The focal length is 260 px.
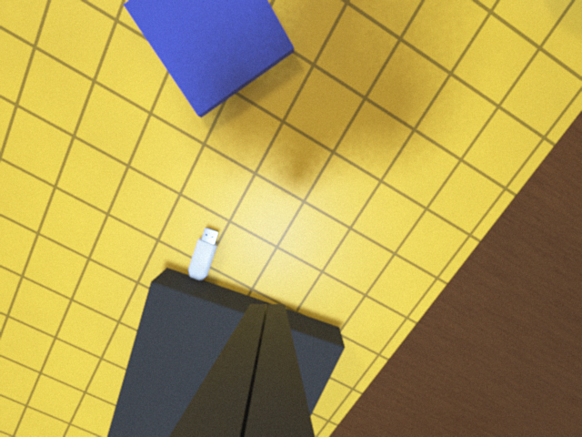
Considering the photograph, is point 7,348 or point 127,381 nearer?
point 127,381

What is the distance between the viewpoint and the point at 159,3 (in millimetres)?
183

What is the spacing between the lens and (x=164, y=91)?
0.668ft

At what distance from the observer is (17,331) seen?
253 mm

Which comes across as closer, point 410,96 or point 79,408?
point 410,96

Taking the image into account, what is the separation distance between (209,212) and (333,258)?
0.118 m

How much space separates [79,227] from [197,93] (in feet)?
0.525

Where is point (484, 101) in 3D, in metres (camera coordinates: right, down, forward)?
(0.155, -0.094, 0.205)

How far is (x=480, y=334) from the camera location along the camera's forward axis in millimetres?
1324

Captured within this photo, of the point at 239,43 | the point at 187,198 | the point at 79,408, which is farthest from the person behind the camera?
the point at 79,408

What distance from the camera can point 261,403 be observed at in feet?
0.192

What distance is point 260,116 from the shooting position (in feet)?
0.681

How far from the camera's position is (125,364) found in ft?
0.855

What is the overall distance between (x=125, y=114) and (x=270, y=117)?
11.7 cm

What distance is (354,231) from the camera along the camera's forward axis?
22.9 cm

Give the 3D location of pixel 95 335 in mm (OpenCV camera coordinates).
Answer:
(-194, 116, 253)

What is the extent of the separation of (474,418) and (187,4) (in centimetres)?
211.1

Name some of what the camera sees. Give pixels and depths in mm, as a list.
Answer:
- plug [204,254]: 225 mm
- tile [212,44]: 189 mm
- box [191,347]: 222 mm
